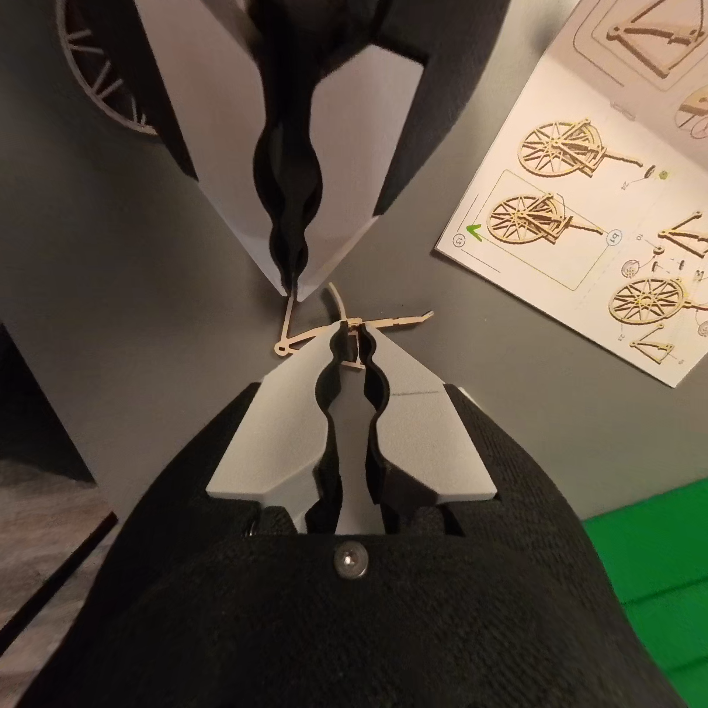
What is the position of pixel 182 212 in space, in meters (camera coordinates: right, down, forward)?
(-0.082, -0.068, 0.143)

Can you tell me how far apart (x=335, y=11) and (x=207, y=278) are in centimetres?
11.5

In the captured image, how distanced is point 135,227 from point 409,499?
17.0 cm

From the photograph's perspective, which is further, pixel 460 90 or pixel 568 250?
pixel 568 250

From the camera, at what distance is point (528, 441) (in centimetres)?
18.3

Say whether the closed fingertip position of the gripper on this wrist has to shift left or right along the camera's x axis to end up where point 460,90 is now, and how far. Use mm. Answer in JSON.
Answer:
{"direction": "right", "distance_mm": 26}

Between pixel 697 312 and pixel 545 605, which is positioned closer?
pixel 545 605

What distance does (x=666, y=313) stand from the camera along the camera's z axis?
15.9cm

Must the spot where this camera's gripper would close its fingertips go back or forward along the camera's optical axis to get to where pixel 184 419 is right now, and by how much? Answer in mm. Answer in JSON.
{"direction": "forward", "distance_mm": 23}

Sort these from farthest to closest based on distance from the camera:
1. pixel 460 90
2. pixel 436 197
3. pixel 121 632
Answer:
1. pixel 436 197
2. pixel 460 90
3. pixel 121 632

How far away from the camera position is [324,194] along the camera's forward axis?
0.10 metres

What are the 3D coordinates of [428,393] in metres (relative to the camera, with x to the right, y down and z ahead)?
(0.023, 0.012, 0.092)

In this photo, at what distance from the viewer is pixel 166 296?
15.4cm

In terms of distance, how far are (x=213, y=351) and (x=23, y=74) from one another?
0.14 m

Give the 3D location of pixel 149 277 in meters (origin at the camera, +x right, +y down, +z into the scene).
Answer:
(-0.104, -0.039, 0.151)

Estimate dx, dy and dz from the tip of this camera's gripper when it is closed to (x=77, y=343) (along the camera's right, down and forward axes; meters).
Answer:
(-0.149, 0.008, 0.008)

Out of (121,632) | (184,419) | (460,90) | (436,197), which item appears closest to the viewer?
(121,632)

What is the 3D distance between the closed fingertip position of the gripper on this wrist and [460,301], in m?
0.06

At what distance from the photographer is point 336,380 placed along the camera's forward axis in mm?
110

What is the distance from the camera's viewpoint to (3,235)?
0.474ft

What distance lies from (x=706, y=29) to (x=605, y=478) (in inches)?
8.54

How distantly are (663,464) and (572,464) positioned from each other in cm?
5.8

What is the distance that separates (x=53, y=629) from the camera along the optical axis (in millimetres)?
1226

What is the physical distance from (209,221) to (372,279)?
0.277 ft

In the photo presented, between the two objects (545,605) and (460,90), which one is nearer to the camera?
(545,605)

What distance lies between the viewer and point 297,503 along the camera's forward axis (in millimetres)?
69

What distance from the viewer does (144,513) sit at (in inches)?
2.39
